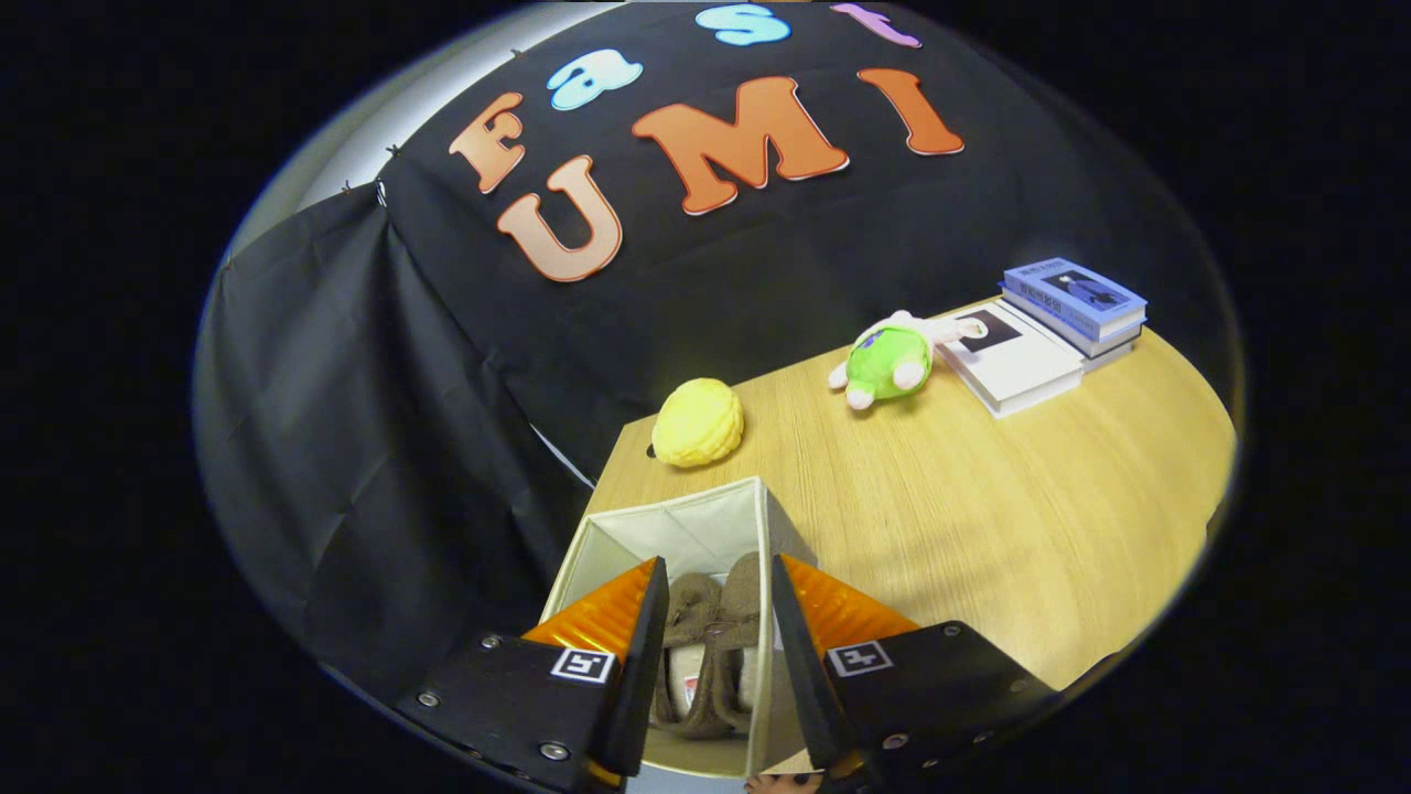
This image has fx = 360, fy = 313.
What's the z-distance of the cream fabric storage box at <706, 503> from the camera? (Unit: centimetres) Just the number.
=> 28.2
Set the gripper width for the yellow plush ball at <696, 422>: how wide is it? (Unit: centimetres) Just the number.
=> 14.5
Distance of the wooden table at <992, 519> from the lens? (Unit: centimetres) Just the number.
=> 27.6
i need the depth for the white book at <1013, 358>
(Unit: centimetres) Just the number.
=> 38.4
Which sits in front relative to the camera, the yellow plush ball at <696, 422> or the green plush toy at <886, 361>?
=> green plush toy
